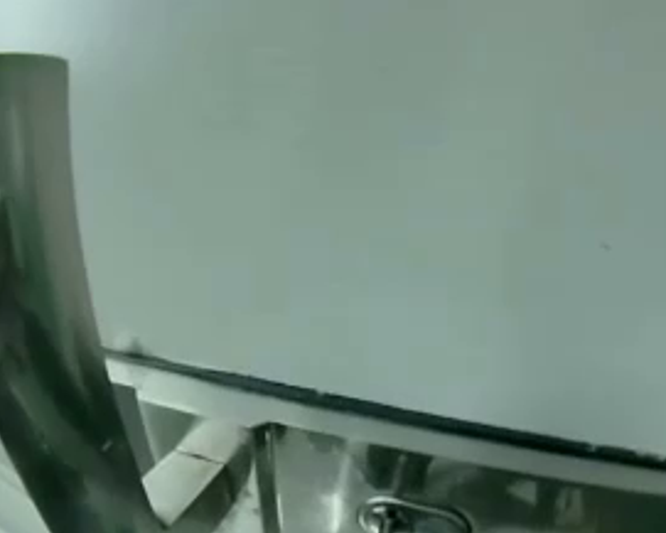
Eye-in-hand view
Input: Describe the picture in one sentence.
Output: A large, plain, pale grey-green surface fills most of the view, with a dark curved object on the left and a shiny metal surface with an oval fitting along the bottom.
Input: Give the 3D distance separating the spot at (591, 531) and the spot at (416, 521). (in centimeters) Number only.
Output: 6.1
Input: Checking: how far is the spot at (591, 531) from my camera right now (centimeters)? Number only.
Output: 8.0
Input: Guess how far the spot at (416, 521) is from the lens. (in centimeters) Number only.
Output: 10.5
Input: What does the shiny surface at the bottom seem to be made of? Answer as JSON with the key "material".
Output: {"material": "metal"}
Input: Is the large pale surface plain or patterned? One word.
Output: Plain
